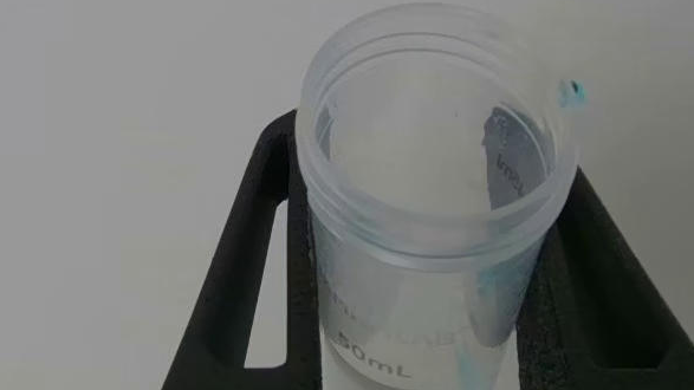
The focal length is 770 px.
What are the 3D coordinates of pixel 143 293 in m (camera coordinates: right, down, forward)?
(-0.073, 0.035, 0.276)

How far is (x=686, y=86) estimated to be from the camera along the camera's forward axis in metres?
0.34

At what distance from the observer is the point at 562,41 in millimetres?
326

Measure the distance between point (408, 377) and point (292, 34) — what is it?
0.21m

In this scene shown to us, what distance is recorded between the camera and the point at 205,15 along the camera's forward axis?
291 millimetres

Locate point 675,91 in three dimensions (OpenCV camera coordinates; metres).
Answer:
(0.148, -0.047, 0.341)

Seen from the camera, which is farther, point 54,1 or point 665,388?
point 54,1

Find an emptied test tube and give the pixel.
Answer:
[432, 210]

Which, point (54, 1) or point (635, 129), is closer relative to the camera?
point (54, 1)

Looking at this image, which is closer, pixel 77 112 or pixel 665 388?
pixel 665 388

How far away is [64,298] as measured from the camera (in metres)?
0.27

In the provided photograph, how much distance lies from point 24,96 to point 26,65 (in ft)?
0.04

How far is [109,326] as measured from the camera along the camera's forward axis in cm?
27.2

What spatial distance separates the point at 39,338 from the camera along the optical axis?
26.6 cm

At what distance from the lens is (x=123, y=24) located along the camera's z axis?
0.28 m

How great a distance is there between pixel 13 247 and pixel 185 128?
0.242 ft

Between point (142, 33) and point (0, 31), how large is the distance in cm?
5.0

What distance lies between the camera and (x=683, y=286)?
33.7 centimetres
